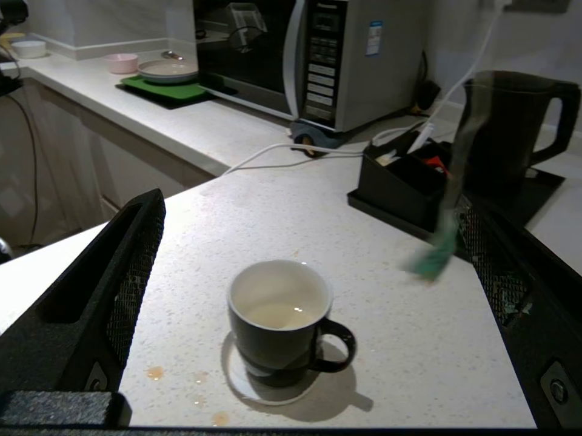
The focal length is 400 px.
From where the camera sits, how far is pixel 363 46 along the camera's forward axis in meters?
0.735

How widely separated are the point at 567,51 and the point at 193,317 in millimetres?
873

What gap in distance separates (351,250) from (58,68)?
1.228 meters

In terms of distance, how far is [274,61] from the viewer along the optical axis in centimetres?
81.8

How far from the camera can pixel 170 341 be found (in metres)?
0.408

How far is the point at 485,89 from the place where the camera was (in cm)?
59.1

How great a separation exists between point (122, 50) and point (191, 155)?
2.786ft

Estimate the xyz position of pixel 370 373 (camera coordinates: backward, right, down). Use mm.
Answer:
(-388, 78, 154)

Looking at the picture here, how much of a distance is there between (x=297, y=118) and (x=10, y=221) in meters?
1.212

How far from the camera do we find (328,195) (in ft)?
2.197

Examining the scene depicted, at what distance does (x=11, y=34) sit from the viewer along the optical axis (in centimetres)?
144.0

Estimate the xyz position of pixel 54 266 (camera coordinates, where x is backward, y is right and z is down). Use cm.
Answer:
(-48.4, -29.6, 6.1)

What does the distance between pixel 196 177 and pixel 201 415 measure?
60.2cm

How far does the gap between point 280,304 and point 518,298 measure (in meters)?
0.296

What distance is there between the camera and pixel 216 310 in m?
0.449

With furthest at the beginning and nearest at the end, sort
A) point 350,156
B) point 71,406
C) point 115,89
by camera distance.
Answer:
point 115,89
point 350,156
point 71,406

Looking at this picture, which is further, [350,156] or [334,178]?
[350,156]

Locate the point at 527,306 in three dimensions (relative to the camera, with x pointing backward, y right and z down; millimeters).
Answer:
(-94, 56, 21)

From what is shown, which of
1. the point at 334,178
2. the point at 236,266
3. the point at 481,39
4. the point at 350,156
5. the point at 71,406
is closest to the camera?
the point at 71,406

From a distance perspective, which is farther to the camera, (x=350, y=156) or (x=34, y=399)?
(x=350, y=156)

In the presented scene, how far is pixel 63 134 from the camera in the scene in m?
1.347

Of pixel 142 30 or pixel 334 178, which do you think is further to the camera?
pixel 142 30

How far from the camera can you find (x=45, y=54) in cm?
139.8
